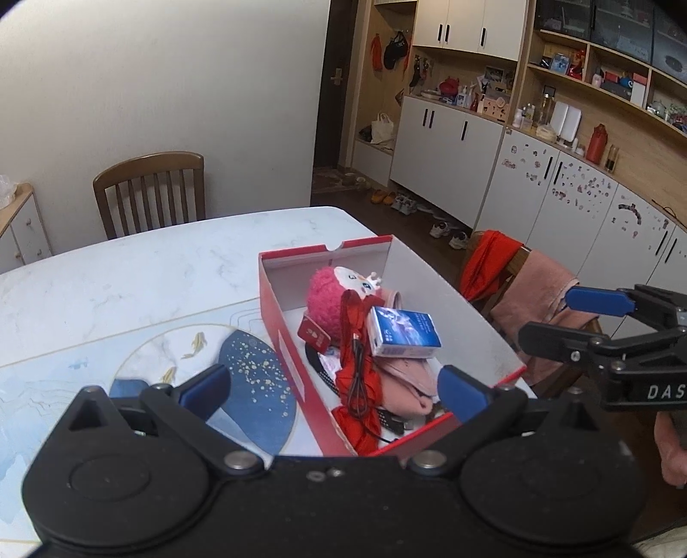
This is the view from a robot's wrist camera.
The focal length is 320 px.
depth from camera for the small red packet
Reply in plain English. Seen from the camera, the small red packet lies at a depth of 0.389 meters.
Is there a blue-and-white placemat in view? Return a boolean. True
Locate the marble table with one point. <150, 266>
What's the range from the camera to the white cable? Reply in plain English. I can't tell, because I don't see any white cable.
Please tell me the depth of pixel <144, 297> as seen from the camera. Reply in plain English. Along the camera's viewing axis, pixel <144, 297> is 0.461 meters out.
Pixel <390, 310> and pixel <493, 480>: which of them is farther from the lens? Reply in plain English. Looking at pixel <390, 310> and pixel <493, 480>, the one further back is pixel <390, 310>.
